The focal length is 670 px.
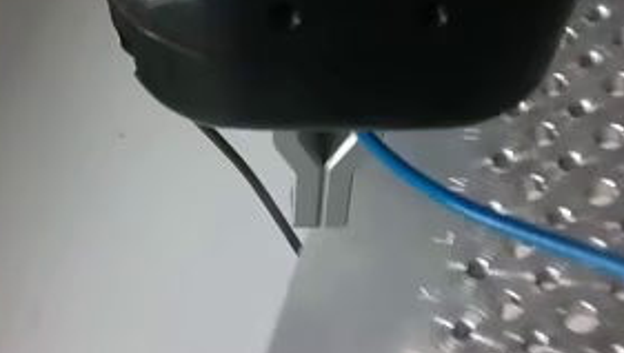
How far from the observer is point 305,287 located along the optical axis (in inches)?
9.20

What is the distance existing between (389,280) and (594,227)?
6.3cm

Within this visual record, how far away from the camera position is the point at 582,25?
24.5 centimetres

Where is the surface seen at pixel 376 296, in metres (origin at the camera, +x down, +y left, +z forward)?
(0.039, -0.021, 0.222)

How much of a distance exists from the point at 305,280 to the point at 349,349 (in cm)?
3.1

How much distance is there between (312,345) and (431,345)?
0.039m

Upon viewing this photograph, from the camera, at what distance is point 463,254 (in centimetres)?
21.8

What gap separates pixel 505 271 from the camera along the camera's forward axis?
0.209 meters

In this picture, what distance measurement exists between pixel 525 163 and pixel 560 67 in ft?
0.127

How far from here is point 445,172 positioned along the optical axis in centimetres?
23.6

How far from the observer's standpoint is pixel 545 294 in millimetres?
202

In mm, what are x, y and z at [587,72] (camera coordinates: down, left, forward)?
(-35, -92, 234)

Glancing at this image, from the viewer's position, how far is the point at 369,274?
227 mm

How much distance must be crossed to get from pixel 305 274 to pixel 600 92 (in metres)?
0.115

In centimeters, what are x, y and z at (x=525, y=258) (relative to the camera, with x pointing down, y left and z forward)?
(2.5, -6.4, 20.9)

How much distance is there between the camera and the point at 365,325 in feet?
0.716

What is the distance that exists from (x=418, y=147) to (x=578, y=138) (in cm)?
5.2

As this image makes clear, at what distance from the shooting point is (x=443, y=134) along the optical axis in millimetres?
244
